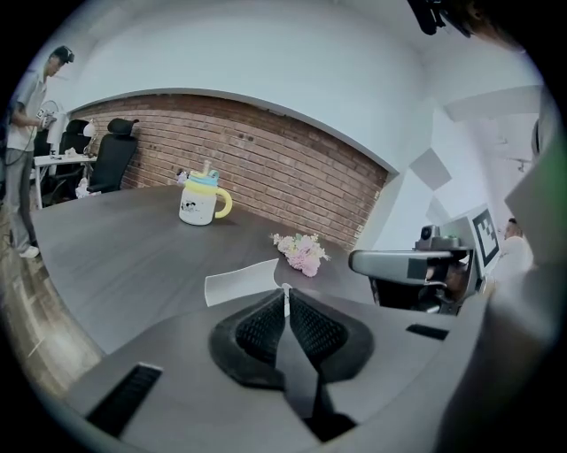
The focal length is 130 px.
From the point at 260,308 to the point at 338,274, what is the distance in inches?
18.39

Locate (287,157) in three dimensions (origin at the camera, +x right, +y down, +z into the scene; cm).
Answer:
(2.3, -45.8, 83.9)

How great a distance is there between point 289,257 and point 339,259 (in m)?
0.337

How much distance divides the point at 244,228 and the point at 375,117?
109.1 cm

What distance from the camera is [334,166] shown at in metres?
0.870

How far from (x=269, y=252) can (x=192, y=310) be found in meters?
0.290

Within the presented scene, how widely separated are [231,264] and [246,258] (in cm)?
5.4

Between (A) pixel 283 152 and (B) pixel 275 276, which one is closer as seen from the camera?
(B) pixel 275 276

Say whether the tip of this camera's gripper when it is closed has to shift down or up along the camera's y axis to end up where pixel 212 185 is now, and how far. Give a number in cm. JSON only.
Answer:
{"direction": "up", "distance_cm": 18.3}

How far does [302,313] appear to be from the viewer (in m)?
0.086

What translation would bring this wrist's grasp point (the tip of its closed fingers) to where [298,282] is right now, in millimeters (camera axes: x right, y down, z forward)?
(29, 100, 228)

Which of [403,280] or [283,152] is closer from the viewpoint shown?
[403,280]

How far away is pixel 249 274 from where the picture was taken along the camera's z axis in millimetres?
253

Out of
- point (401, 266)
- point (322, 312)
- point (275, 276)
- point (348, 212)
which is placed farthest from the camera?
point (348, 212)

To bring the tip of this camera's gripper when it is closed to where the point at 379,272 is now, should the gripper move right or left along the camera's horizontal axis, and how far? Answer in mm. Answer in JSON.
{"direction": "right", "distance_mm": 75}

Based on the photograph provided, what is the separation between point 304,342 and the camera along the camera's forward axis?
79 mm

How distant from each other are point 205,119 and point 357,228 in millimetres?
1433

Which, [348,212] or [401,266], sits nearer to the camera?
[401,266]

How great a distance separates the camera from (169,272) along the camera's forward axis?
20.2 centimetres

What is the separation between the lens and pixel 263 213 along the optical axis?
0.939 meters

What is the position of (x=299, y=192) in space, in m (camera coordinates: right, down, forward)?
(0.110, -0.229, 0.913)

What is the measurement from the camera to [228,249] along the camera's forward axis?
0.360m

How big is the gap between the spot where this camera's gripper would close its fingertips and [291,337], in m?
0.153

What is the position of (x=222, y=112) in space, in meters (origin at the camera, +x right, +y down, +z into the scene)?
(-0.426, -0.785, 0.719)

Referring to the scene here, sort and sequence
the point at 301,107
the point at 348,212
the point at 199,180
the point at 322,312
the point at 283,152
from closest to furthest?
the point at 322,312, the point at 199,180, the point at 301,107, the point at 283,152, the point at 348,212

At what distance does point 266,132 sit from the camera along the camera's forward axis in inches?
30.83

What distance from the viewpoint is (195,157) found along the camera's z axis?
0.795 m
